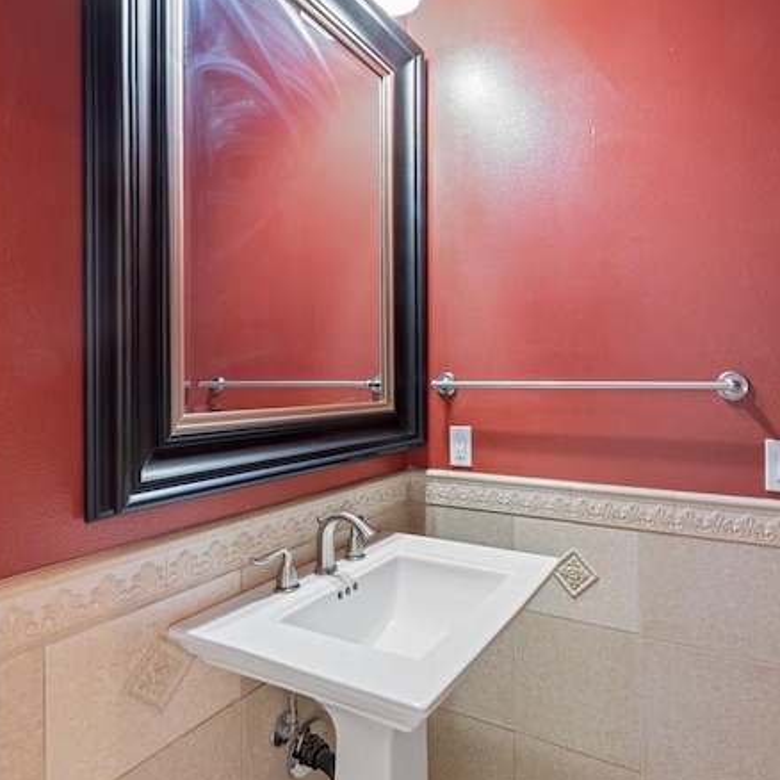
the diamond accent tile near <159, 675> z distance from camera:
79.4 cm
